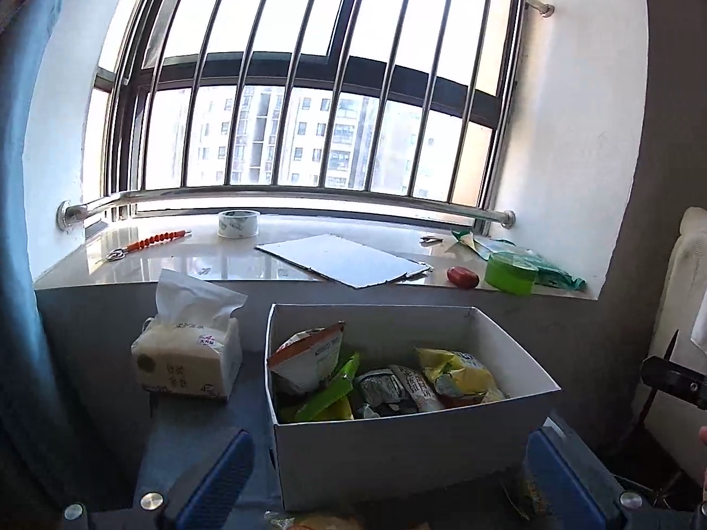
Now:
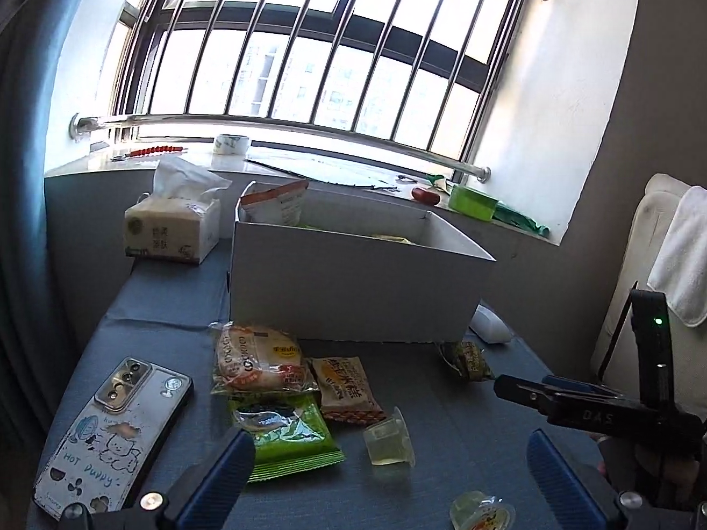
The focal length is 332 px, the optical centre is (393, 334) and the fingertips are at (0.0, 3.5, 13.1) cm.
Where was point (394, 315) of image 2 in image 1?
[458, 465]
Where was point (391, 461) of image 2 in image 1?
out of view
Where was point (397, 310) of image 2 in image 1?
[460, 462]
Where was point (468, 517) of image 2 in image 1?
out of view
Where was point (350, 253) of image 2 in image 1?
[403, 432]
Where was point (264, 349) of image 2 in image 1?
out of view
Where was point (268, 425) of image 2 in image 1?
out of view
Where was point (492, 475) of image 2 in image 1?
out of view
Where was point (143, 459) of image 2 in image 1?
out of view
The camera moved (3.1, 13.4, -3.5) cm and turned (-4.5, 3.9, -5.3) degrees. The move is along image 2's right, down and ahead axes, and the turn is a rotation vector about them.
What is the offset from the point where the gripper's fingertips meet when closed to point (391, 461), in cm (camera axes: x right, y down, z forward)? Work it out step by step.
In image 1: out of view, so can't triangulate
Estimated depth ≈ 23.4 cm
Right of the camera ≈ -0.1 cm
Down from the camera ≈ 9.4 cm
Offset = (right, down, depth) − fingertips = (-0.1, 9.4, 23.4) − (0.0, 3.5, 13.1) = (-0.1, 5.9, 10.3) cm
Between the fingers? no
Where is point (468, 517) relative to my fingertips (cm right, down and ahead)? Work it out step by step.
In image 1: out of view, so can't triangulate
Estimated depth ≈ 18.5 cm
Right of the camera ≈ 4.8 cm
Down from the camera ≈ 11.7 cm
Offset = (right, down, depth) − fingertips = (4.8, 11.7, 18.5) − (0.0, 3.5, 13.1) = (4.8, 8.2, 5.4) cm
Between the fingers? no
